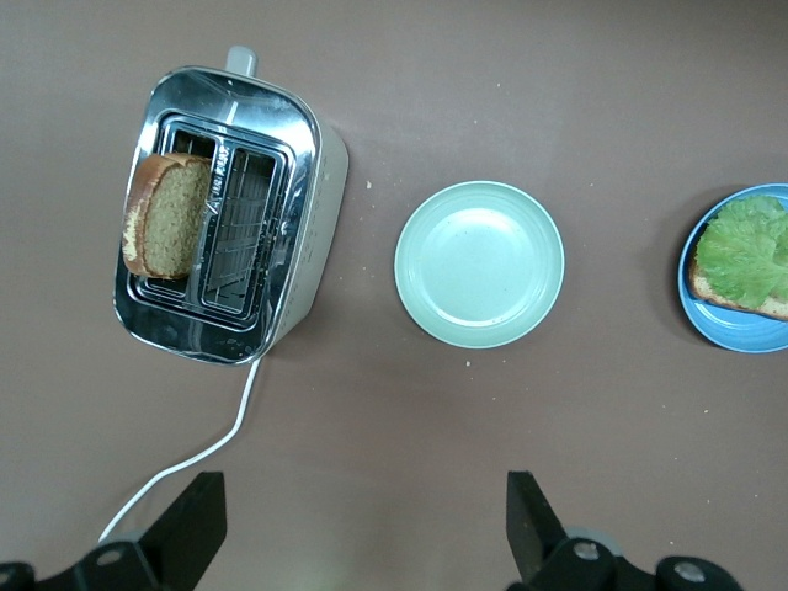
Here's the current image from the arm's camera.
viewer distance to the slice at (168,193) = 374mm
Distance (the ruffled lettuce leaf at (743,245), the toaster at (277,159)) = 515mm
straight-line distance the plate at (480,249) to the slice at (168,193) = 346mm
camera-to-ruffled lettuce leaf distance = 538mm
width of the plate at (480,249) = 197mm
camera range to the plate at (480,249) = 575mm
